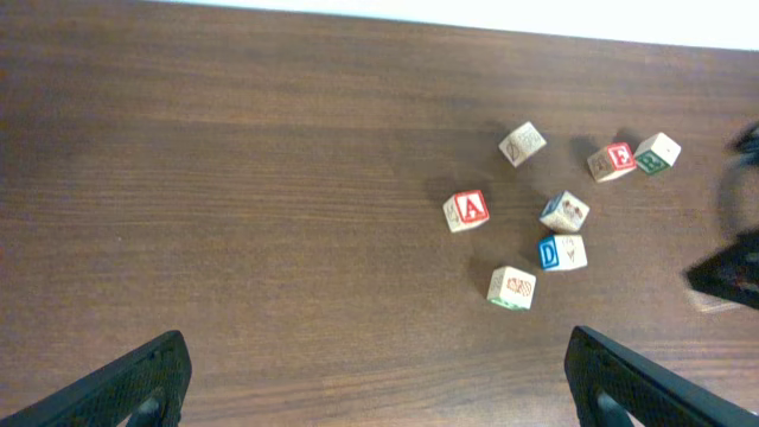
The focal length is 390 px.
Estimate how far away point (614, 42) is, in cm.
51.9
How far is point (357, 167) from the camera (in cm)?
39.8
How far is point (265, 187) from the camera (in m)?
0.375
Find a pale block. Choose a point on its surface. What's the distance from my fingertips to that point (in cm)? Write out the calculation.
Where the fingertips would meet: pixel (376, 351), depth ≈ 9.5 cm
Pale block: pixel (523, 142), depth ≈ 40.5 cm
Ahead = object depth - fingertip depth = 40.5 - 9.5 = 31.0 cm
Right of the fingertips ≈ 15.2 cm
Down from the fingertips ≈ -10.9 cm
Total distance = √(ahead² + right² + down²) = √(31.0² + 15.2² + (-10.9)²) = 36.2 cm
